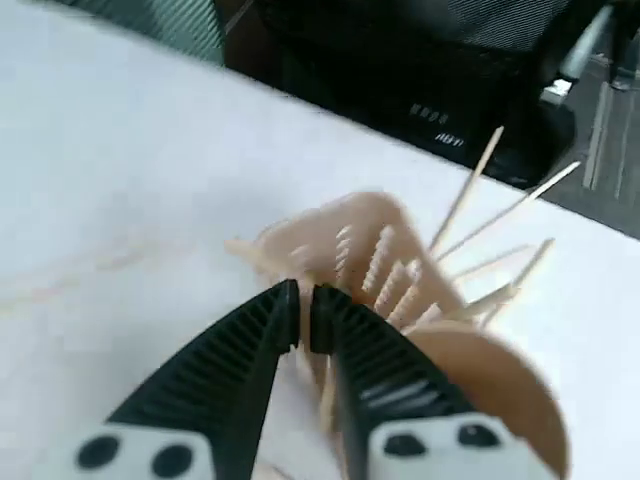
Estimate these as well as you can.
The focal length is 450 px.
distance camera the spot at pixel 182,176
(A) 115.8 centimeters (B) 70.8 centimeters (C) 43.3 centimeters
(C) 43.3 centimeters
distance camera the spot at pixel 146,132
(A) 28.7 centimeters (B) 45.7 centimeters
(B) 45.7 centimeters
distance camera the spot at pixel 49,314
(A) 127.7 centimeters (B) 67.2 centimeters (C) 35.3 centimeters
(C) 35.3 centimeters
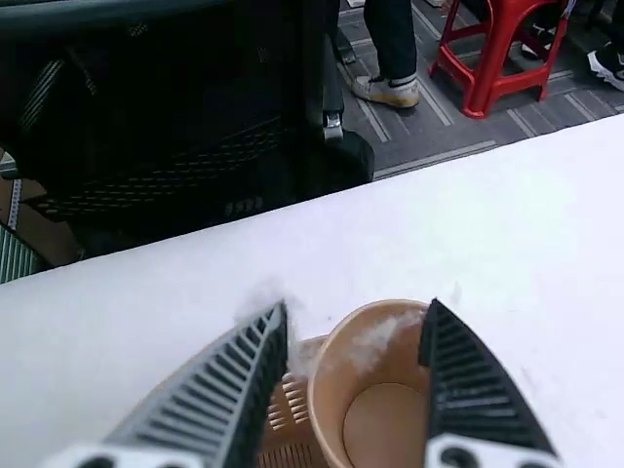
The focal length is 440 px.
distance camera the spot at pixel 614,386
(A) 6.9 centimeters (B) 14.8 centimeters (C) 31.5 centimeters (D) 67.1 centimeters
(C) 31.5 centimeters
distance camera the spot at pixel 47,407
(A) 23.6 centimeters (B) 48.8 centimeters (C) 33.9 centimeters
(C) 33.9 centimeters
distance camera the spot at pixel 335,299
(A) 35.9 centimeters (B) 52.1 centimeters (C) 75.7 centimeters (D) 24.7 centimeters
(A) 35.9 centimeters
